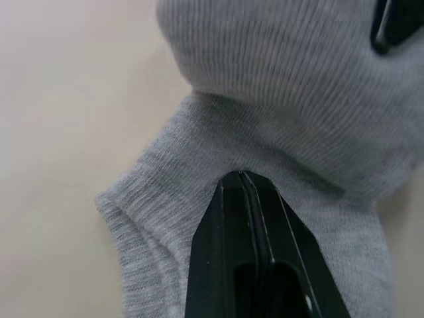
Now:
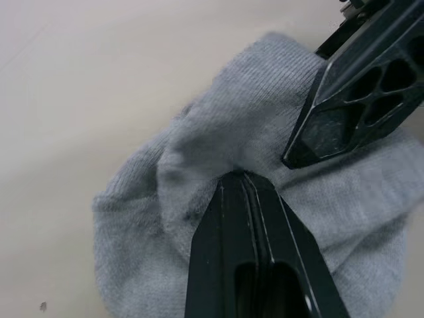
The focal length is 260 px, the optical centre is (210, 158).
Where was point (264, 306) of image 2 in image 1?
on the gripper
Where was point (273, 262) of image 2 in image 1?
on the gripper
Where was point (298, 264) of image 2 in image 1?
on the gripper
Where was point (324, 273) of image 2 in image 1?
on the gripper
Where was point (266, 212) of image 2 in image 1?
on the gripper
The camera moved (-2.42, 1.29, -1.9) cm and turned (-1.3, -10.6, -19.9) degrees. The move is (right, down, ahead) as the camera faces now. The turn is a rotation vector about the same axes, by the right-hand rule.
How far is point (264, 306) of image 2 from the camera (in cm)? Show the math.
Same point in image 1: it moves with the camera, so can't triangulate
Estimated depth: about 6.0 cm
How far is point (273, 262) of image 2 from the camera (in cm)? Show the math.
Same point in image 1: it moves with the camera, so can't triangulate
Estimated depth: about 5.6 cm
